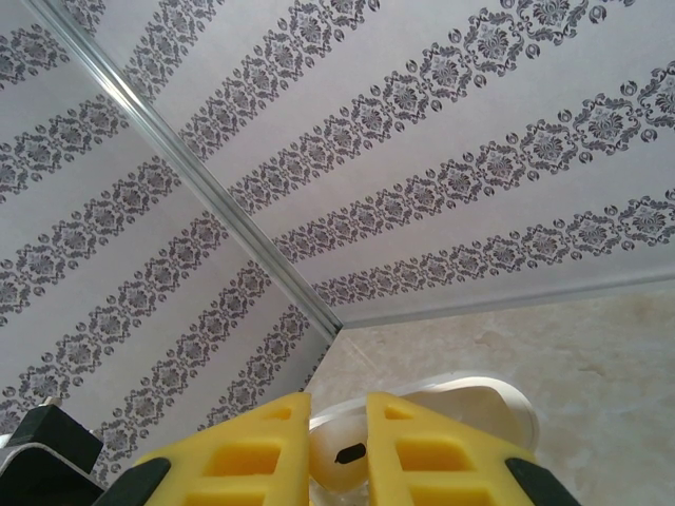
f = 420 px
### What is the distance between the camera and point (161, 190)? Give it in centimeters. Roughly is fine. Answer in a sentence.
Point (161, 190) sits about 78 cm away.

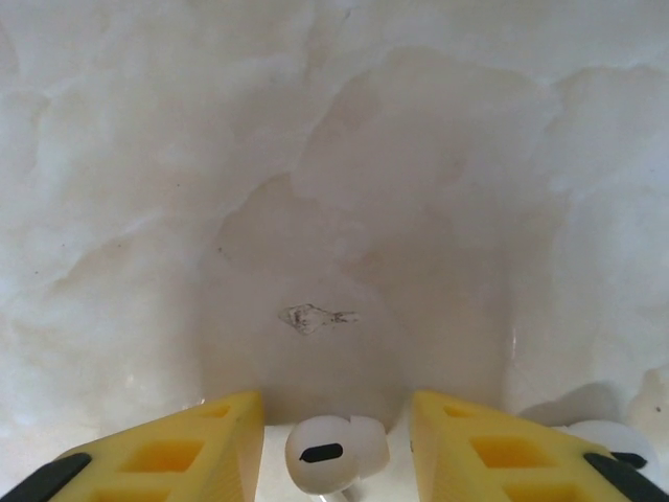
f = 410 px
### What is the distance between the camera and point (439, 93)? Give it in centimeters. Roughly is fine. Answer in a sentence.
Point (439, 93) sits about 8 cm away.

